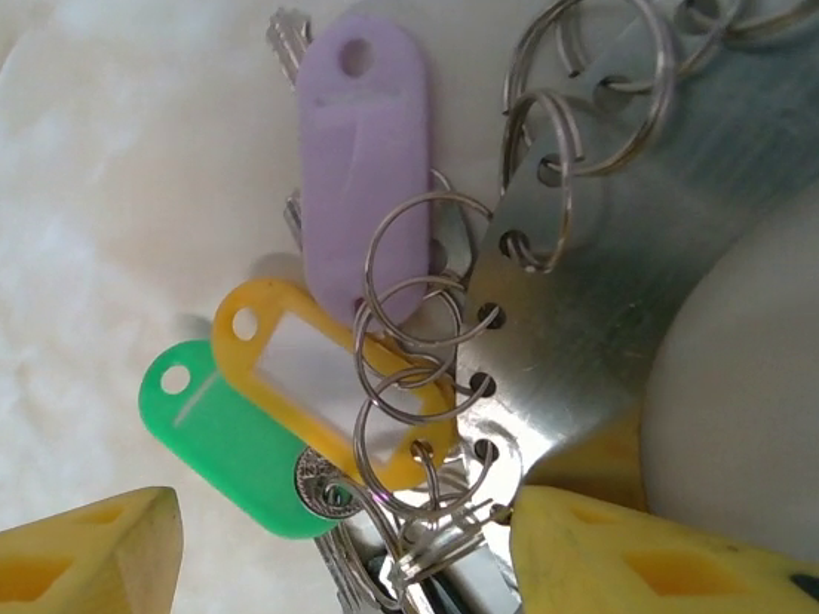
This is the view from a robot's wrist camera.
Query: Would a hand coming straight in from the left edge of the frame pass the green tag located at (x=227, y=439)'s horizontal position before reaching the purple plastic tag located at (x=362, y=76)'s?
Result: yes
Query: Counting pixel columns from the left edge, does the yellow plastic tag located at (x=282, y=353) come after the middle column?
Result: no
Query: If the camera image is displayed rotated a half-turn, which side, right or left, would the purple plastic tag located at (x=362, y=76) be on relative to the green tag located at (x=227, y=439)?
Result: left
